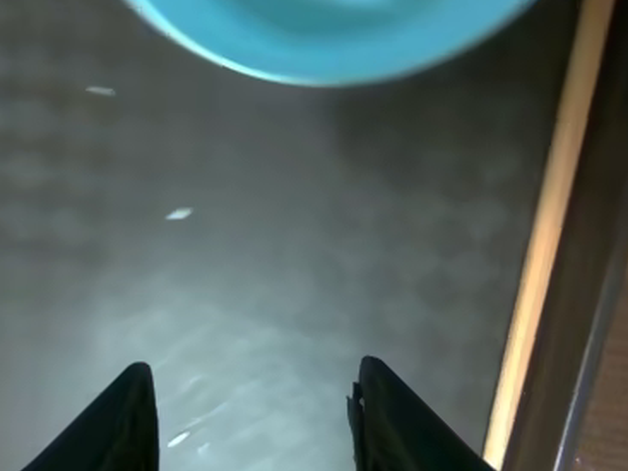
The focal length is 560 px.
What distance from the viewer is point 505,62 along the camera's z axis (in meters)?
0.168

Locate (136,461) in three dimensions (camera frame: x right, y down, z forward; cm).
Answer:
(-2.6, 3.3, 7.9)

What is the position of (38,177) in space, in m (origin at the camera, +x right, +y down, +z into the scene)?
(-0.094, -0.020, 0.179)

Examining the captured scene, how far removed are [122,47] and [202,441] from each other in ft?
0.452

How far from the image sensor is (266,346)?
0.189m

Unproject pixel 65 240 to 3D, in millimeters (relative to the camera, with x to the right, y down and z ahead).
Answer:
(-86, 2, 184)

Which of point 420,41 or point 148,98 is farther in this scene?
point 148,98

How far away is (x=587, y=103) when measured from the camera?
0.555 feet

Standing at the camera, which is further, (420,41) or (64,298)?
(64,298)

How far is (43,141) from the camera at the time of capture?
177 mm

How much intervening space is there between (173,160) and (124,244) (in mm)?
34

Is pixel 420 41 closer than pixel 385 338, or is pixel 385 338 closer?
pixel 420 41

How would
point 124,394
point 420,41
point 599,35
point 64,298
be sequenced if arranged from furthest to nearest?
point 64,298 → point 599,35 → point 420,41 → point 124,394

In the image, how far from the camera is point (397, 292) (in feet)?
0.603

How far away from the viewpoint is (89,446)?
63mm

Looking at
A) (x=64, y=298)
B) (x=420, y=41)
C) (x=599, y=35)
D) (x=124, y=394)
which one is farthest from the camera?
(x=64, y=298)

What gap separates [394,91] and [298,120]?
0.030 meters

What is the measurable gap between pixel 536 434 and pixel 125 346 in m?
0.139

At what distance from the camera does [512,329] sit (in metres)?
0.184

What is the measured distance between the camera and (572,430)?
0.193 metres

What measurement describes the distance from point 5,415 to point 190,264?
0.095 meters

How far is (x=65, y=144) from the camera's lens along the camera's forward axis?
177 mm

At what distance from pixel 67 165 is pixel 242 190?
60 millimetres
